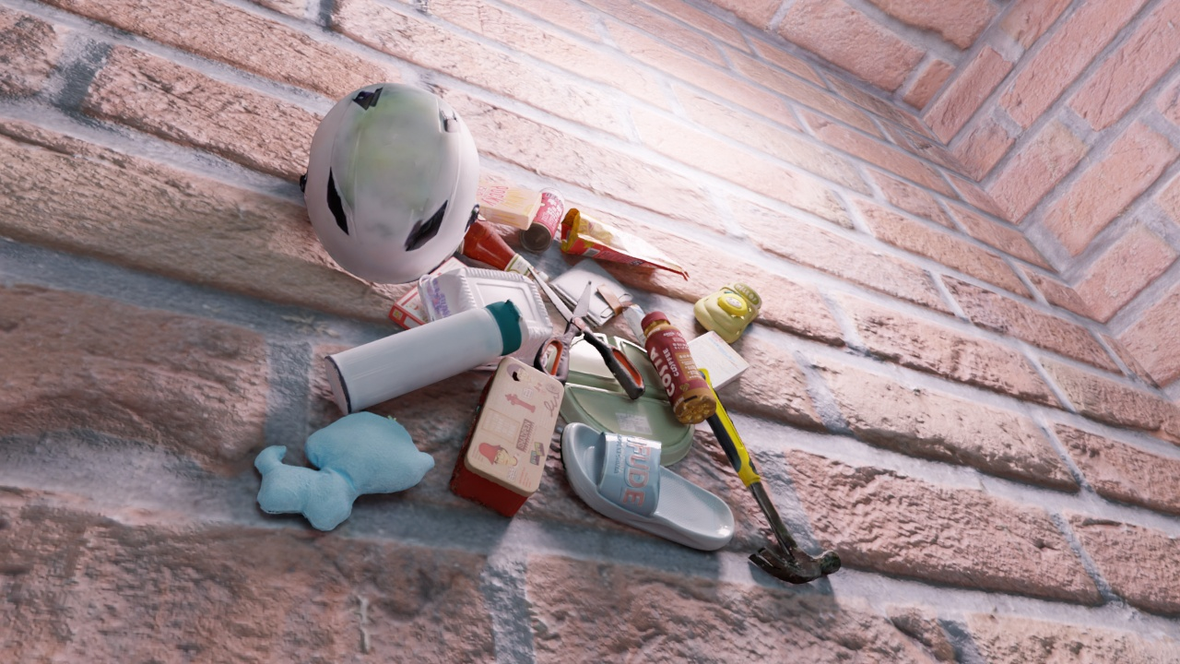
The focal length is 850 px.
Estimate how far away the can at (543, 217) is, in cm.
134.5
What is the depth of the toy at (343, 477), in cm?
83.3
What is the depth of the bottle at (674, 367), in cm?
117.3
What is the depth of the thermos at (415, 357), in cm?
93.7
